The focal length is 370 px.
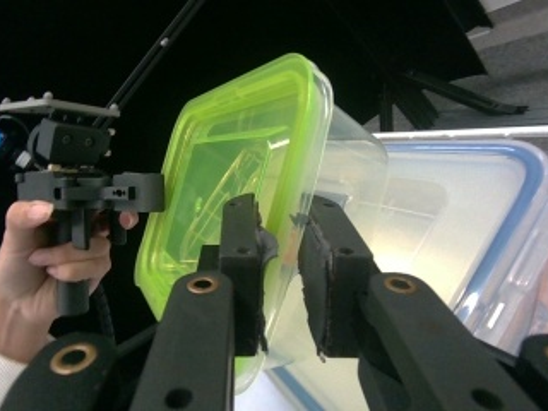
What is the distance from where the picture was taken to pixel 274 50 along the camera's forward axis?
1267mm

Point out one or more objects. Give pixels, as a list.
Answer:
- green lid [235, 163]
- large box [470, 213]

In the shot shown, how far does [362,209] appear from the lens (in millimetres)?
156

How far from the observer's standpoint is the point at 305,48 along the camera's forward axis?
1.320 meters

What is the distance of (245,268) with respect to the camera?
7.5 centimetres

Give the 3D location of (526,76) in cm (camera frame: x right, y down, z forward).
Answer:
(94.6, -48.7, 146.0)

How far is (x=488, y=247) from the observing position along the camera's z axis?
0.127 metres

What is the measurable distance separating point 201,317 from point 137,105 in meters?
1.143

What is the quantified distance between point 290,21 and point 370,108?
19.02 inches

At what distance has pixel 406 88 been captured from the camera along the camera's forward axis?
1.532 m

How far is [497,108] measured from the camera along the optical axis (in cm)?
135.9

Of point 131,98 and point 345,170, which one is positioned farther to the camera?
point 131,98

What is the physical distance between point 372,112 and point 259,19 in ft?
1.945

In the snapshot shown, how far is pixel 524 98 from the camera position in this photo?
1403mm

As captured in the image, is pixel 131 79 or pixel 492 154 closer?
pixel 492 154

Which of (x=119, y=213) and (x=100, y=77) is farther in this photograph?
(x=100, y=77)

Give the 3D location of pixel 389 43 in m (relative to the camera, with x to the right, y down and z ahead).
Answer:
(0.443, -0.625, 1.464)

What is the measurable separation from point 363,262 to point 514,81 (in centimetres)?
174.3
